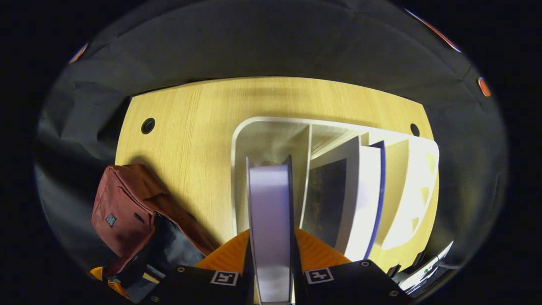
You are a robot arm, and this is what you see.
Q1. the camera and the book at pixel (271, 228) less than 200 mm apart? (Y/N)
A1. Y

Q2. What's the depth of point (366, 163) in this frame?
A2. 115 mm

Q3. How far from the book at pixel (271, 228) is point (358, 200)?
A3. 73 mm

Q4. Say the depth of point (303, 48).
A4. 226 mm

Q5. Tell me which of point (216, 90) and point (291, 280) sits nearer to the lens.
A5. point (291, 280)

